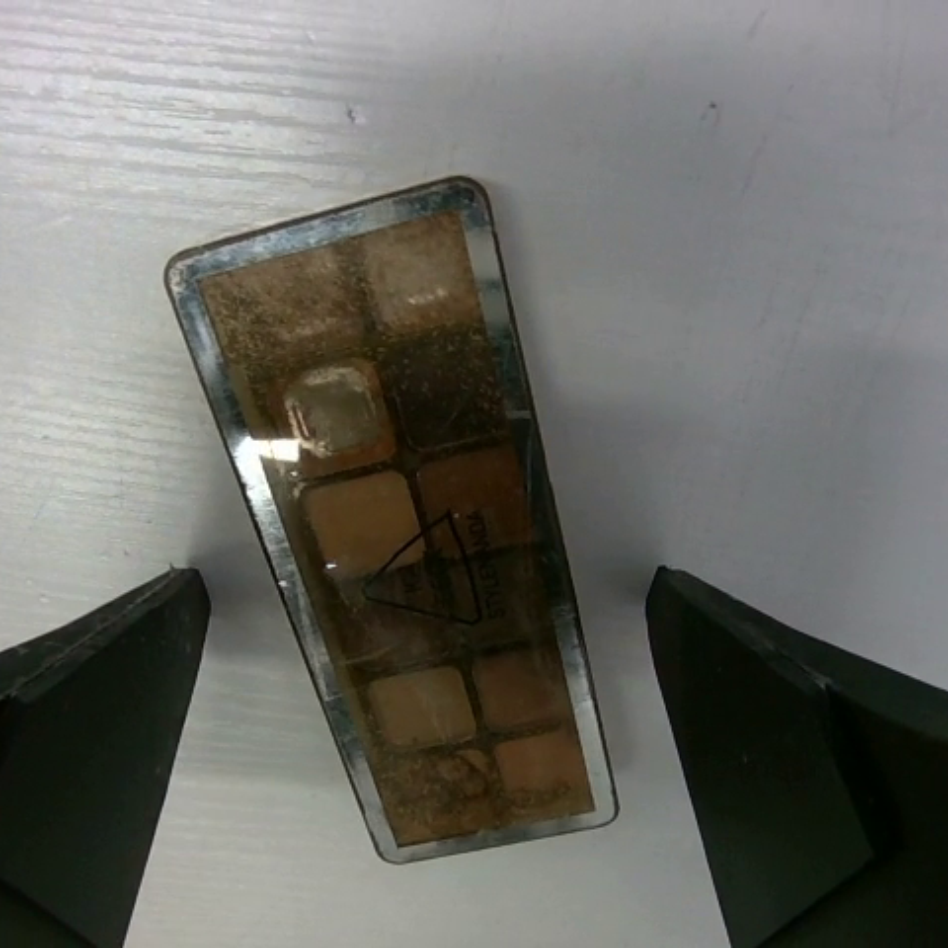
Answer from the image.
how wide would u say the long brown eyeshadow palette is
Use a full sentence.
From the image, the width of the long brown eyeshadow palette is estimated at 5.1 centimeters.

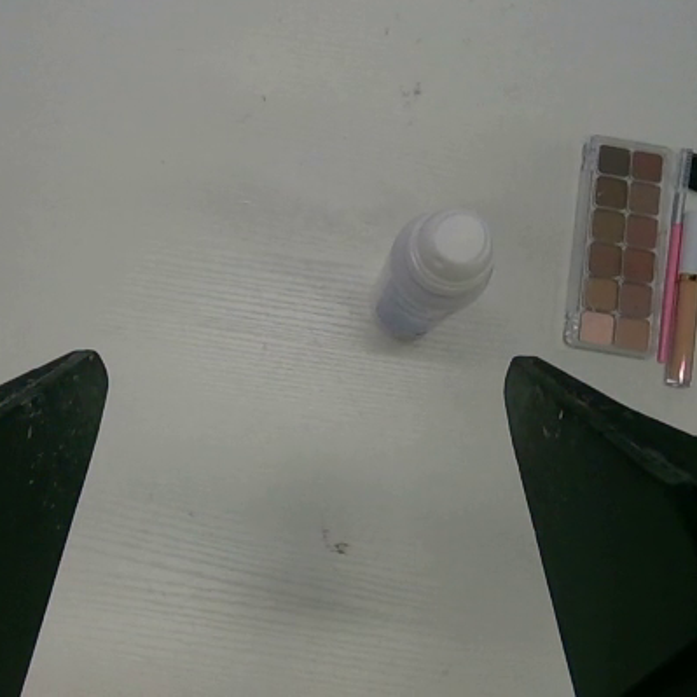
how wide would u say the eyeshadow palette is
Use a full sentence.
From the image, the width of the eyeshadow palette is estimated at 5.5 centimeters.

